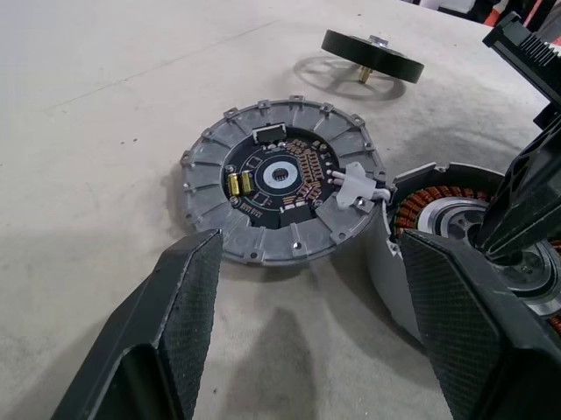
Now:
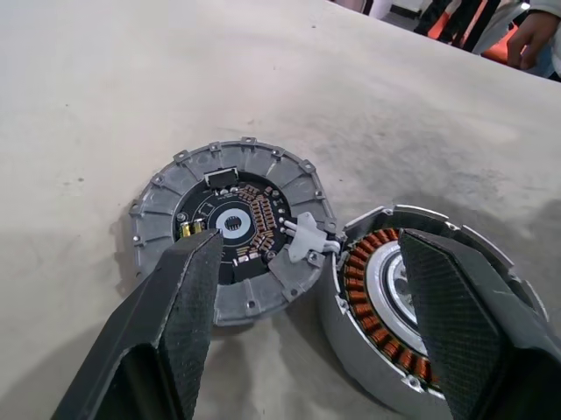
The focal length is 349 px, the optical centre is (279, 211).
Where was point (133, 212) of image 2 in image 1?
[184, 161]
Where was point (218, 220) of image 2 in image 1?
[265, 172]
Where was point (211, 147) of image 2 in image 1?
[260, 105]
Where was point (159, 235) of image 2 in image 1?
[208, 183]
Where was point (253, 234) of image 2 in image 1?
[300, 184]
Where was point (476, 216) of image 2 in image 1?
hidden
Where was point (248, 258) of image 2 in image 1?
[294, 206]
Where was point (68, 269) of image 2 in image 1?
[123, 213]
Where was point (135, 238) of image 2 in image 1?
[185, 185]
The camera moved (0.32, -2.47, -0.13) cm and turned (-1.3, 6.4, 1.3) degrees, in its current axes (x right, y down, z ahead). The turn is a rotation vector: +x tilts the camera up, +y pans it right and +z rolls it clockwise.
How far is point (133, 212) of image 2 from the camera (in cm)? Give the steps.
Match in image 1: (184, 161)
Lens distortion: small
Corrected for the turn = (184, 161) rotated by (1.3, -6.4, -1.3) degrees = (139, 154)
Disparity in y = 154 - 212 = -58 px
Pixels from centre = 154 - 211 = -57 px
Depth = (focal length * move down - pixels from centre * move ahead) / disparity = (349 * (-2.47) - (-57) * (-0.13)) / (-58) = (-862.03 - 7.41) / (-58) = -869.44 / (-58) = 15.0 cm
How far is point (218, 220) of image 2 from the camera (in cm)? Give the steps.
Match in image 1: (265, 172)
Lens distortion: small
Corrected for the turn = (265, 172) rotated by (1.3, -6.4, -1.3) degrees = (225, 164)
Disparity in y = 164 - 220 = -56 px
Pixels from centre = 164 - 211 = -47 px
Depth = (focal length * move down - pixels from centre * move ahead) / disparity = (349 * (-2.47) - (-47) * (-0.13)) / (-56) = (-862.03 - 6.11) / (-56) = -868.14 / (-56) = 15.5 cm
